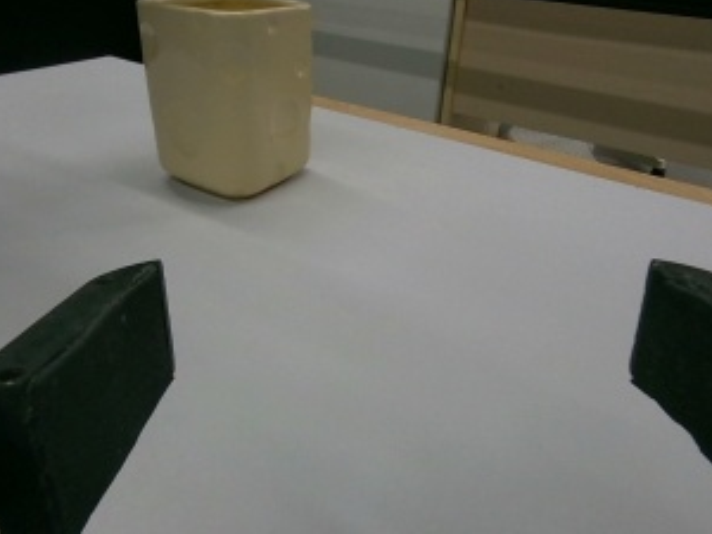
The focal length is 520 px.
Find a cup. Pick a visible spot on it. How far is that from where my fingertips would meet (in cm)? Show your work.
Where the fingertips would meet: at (398, 278), depth ≈ 11.2 cm
Cup: at (226, 91), depth ≈ 28.1 cm
Ahead = object depth - fingertip depth = 28.1 - 11.2 = 16.9 cm
Right of the fingertips ≈ -8.0 cm
Down from the fingertips ≈ -9.2 cm
Total distance = √(ahead² + right² + down²) = √(16.9² + (-8.0)² + (-9.2)²) = 20.8 cm
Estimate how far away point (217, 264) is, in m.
0.263
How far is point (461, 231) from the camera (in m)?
0.306
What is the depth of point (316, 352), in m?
0.212
